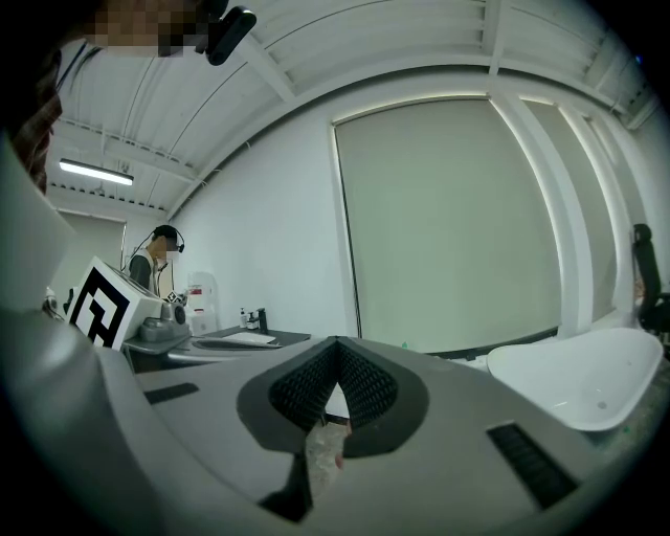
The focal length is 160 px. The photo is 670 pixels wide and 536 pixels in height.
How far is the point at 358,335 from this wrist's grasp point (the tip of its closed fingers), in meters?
1.12

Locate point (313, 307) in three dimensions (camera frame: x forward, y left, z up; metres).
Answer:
(1.021, 0.156, -0.290)

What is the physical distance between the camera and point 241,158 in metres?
1.52

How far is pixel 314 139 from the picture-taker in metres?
1.12

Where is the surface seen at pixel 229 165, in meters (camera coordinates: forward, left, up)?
(1.616, 1.388, 1.267)

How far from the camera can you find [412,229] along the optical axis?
3.227ft

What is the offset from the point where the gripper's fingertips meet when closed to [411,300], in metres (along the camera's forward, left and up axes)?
(0.859, -0.500, -0.192)

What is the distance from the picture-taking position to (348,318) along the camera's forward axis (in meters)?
0.97

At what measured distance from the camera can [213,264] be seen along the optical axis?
1.57m

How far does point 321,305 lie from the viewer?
99.9cm

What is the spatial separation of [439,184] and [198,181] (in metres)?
3.11

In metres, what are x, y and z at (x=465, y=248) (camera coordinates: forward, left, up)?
(0.844, -0.820, 0.096)

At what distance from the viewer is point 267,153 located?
1333mm

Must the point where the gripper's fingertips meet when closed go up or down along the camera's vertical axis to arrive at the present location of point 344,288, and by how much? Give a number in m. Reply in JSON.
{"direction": "down", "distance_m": 0.102}

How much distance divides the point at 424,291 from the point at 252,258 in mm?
1363

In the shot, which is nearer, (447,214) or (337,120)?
(447,214)

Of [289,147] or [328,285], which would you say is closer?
[328,285]

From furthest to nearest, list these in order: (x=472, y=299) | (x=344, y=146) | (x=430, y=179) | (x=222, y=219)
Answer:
(x=222, y=219) → (x=344, y=146) → (x=430, y=179) → (x=472, y=299)

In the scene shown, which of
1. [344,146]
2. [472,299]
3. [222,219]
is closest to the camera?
[472,299]

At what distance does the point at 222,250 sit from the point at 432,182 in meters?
2.04

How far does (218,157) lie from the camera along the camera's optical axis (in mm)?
1575

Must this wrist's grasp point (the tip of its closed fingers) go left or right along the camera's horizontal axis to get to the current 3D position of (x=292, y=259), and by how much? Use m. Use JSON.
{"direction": "left", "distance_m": 0.312}

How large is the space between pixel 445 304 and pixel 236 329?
5.401ft

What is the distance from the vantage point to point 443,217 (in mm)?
905

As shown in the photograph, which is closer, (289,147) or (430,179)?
(430,179)

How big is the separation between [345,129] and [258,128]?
96.5 cm

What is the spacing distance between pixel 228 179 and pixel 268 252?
4.205 feet
